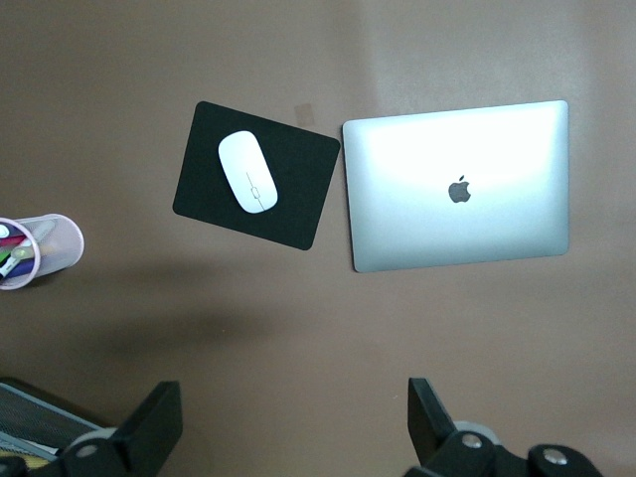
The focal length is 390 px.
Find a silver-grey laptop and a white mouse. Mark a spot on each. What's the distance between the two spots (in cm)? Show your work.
Silver-grey laptop: pixel (451, 188), depth ≈ 52.8 cm
White mouse: pixel (245, 169), depth ≈ 51.5 cm
Gap across the image ≈ 28.1 cm
Depth gap = 52.8 - 51.5 = 1.3 cm
Distance = √(gap across the image² + depth gap²) = √(28.1² + 1.3²) = 28.1 cm
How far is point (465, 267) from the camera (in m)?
0.551
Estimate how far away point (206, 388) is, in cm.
59.0
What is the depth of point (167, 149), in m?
0.537
